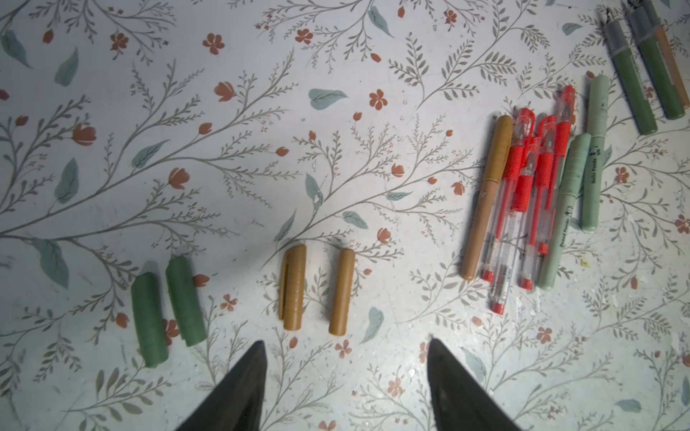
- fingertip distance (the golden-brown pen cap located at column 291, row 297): 9 cm
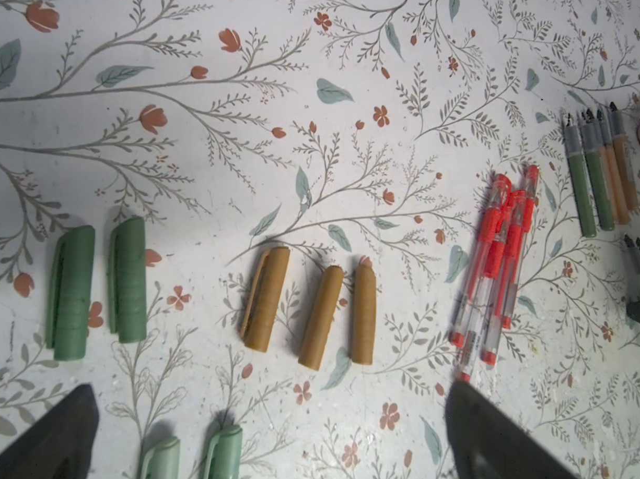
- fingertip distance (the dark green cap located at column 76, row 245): 12 cm
